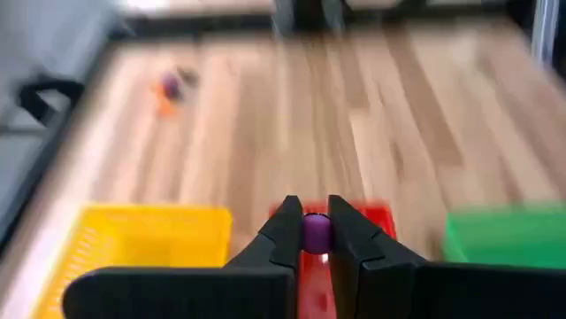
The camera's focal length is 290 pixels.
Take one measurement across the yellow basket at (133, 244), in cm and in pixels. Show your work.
True size: about 15.9 cm
Opposite edges: (53, 269), (229, 211)
Size in the image = sqrt((229 - 53)^2 + (269 - 211)^2) = 185 px
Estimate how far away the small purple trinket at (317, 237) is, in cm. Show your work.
True size: about 1.3 cm
Opposite edges: (317, 213), (317, 254)
Size in the image = 254 - 213 = 41 px
Depth = focal length * true size / size in the image = 290 * 1.3 / 41 = 9.2 cm
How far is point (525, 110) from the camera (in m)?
0.394
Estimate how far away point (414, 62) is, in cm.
46.2
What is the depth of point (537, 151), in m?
0.357
